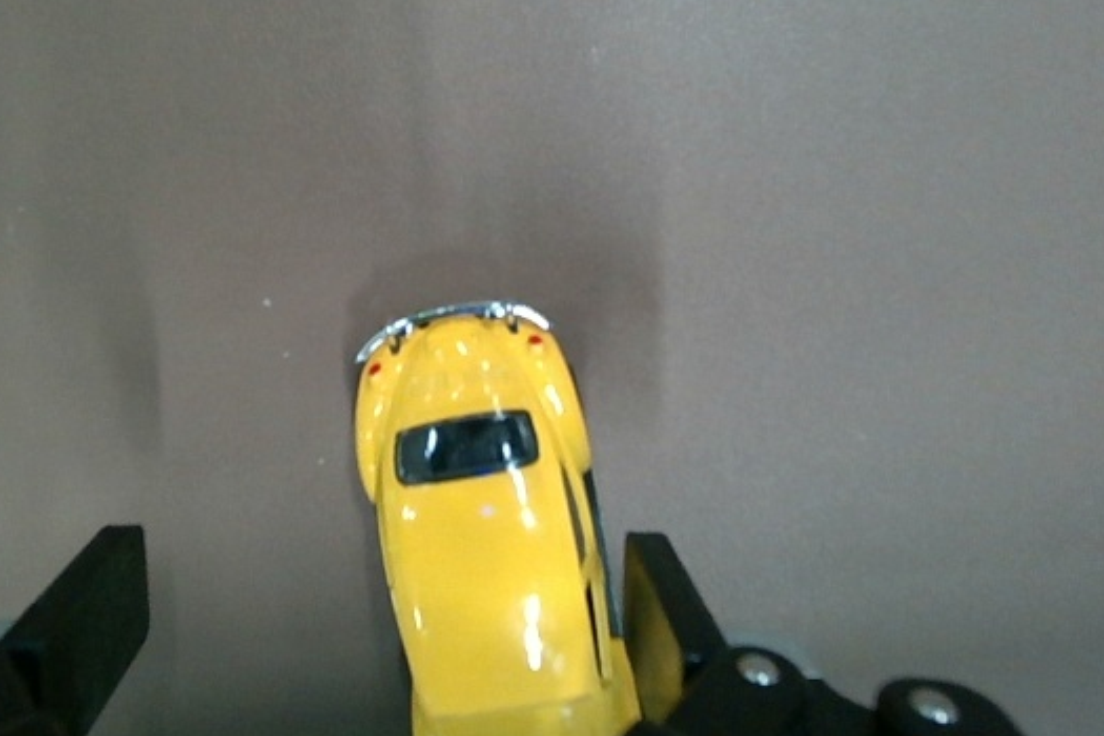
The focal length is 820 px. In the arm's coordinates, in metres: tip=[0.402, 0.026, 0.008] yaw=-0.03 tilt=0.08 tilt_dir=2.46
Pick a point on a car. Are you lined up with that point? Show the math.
Car: at (472, 440)
Spot straight below the gripper: (393, 549)
Offset right in the picture: about 0.017 m
Offset up in the picture: about 0.026 m
Picture right, in the arm's axes = (cos(yaw), sin(yaw)) = (cos(-0.03), sin(-0.03)) = (1.000, -0.030)
Picture up, in the arm's axes = (-sin(yaw), cos(yaw)) = (0.030, 1.000)
Move = offset right * picture right + offset up * picture up = 0.017 * (1.000, -0.030) + 0.026 * (0.030, 1.000) = (0.018, 0.025) m
Target = tip + move = (0.402, 0.026) + (0.018, 0.025) = (0.420, 0.051) m
Distance to move = sqrt(0.018^2 + 0.025^2) = 0.031 m
Lined up (within 0.02 m)? 0.031 >= 0.02, so no
